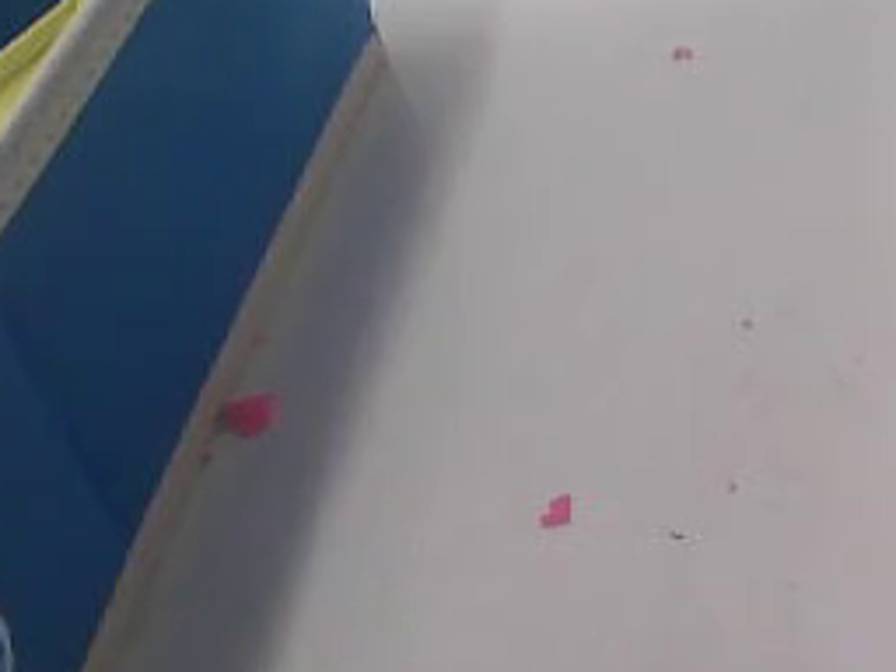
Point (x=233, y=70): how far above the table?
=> 48 mm
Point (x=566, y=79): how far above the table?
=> 0 mm
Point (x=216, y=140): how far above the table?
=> 42 mm
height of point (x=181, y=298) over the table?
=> 26 mm
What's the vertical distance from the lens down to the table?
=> 231 mm
